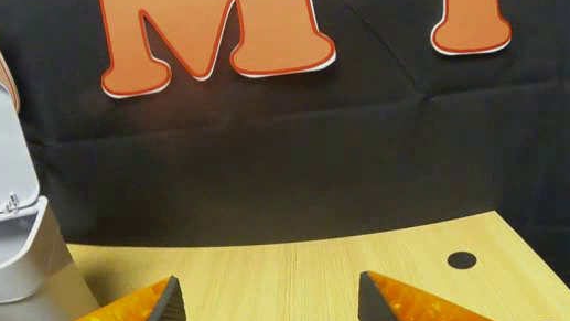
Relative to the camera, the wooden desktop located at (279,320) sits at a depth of 420 mm.
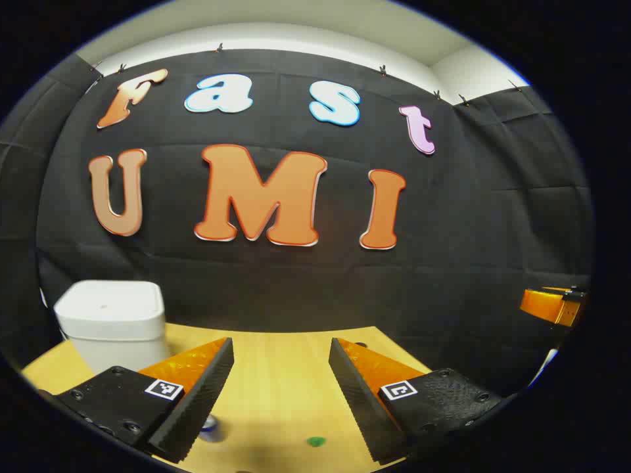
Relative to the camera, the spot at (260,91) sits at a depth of 561 mm.
